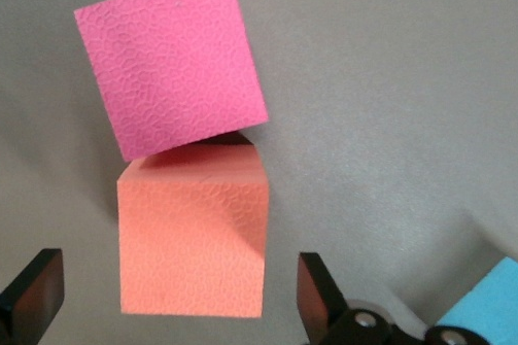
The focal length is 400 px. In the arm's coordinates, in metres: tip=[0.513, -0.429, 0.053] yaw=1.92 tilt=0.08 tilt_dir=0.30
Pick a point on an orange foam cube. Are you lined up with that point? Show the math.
Orange foam cube: pixel (193, 242)
Going straight down, the gripper lands at: (181, 272)
Offset right in the image ≈ 0.005 m
Offset up in the image ≈ 0.015 m
Image right, in the arm's axes = (cos(yaw), sin(yaw)) = (cos(1.92), sin(1.92)) = (-0.342, 0.940)
Image up, in the arm's axes = (-sin(yaw), cos(yaw)) = (-0.940, -0.342)
Move = offset right × image right + offset up × image up = 0.005 × (-0.342, 0.940) + 0.015 × (-0.940, -0.342) = (-0.016, 0.000) m
New position = tip + move = (0.513, -0.429) + (-0.016, 0.000) = (0.497, -0.429) m
Length of the move = √((-0.016)² + 0.000²) = 0.016 m
Lined up (within 0.02 m)? 0.016 < 0.02, so yes
